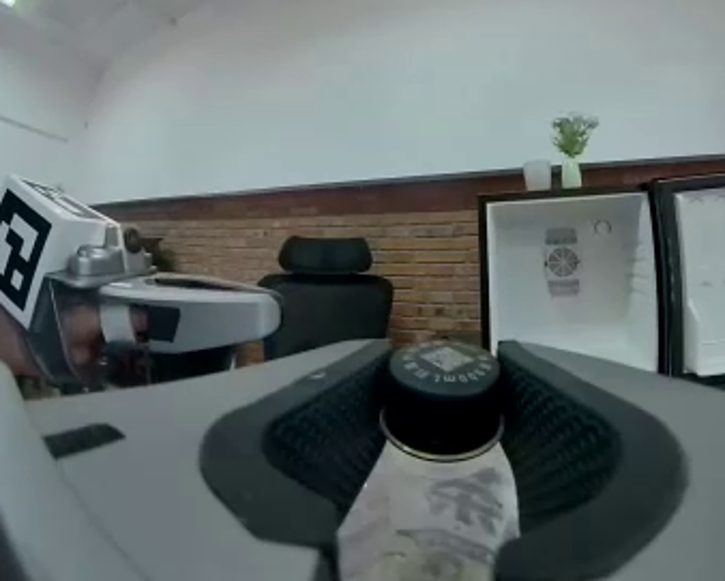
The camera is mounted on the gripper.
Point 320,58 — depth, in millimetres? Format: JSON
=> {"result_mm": 1466}
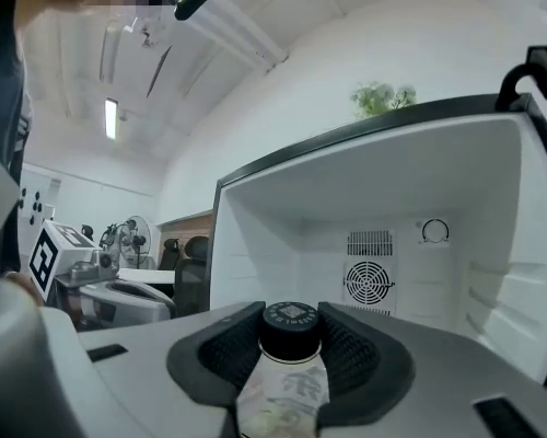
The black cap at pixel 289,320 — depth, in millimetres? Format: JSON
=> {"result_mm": 85}
